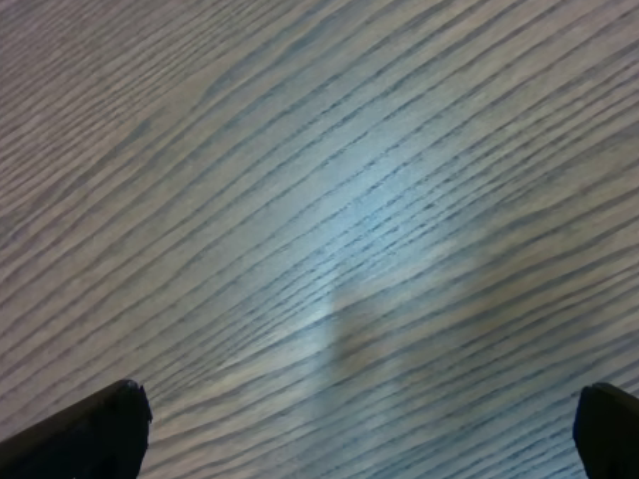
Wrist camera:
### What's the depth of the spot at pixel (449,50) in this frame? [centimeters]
19.1

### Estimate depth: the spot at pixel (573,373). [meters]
0.177

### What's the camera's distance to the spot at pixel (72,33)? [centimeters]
23.6

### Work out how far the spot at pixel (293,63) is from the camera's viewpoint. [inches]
8.2

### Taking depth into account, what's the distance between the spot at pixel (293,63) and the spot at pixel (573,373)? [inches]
7.0

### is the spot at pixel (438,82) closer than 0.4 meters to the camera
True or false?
True.

